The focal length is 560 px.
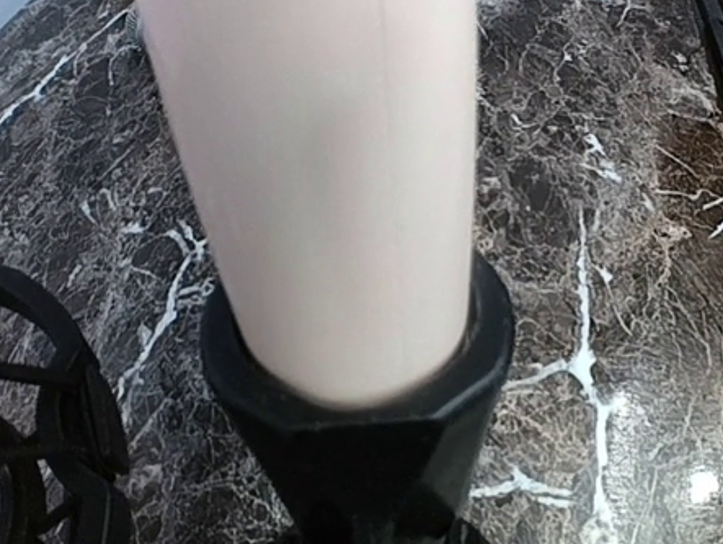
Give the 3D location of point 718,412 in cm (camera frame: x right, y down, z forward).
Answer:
(18.3, 7.3, 24.2)

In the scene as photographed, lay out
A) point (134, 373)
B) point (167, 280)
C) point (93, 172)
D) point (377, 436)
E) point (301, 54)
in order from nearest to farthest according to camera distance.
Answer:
point (301, 54) < point (377, 436) < point (134, 373) < point (167, 280) < point (93, 172)

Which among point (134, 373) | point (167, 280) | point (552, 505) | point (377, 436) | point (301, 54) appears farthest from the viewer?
point (167, 280)

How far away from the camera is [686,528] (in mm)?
213

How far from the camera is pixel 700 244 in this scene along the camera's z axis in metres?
0.296

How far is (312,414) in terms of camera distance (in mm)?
63

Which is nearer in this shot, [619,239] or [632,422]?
[632,422]

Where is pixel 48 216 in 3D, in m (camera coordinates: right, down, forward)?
(-0.209, -0.036, 0.332)

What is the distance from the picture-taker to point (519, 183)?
1.072 ft

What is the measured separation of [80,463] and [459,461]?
5.5 centimetres

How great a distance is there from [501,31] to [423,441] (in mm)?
424

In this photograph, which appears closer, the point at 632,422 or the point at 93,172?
the point at 632,422

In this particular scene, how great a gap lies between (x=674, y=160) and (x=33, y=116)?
48.6cm

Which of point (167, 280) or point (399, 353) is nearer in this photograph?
point (399, 353)

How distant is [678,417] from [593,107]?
22.4 centimetres

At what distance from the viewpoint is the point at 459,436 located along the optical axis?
0.066m

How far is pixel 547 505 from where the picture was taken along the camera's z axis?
22.8 centimetres

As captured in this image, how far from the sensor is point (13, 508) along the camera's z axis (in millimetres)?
79

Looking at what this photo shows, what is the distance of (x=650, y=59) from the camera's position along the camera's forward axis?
394mm

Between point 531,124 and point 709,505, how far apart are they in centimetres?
25.7

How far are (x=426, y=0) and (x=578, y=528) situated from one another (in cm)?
24.3

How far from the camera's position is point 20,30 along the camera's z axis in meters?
0.476

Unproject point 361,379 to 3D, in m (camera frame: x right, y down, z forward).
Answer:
(0.000, 0.012, 0.060)
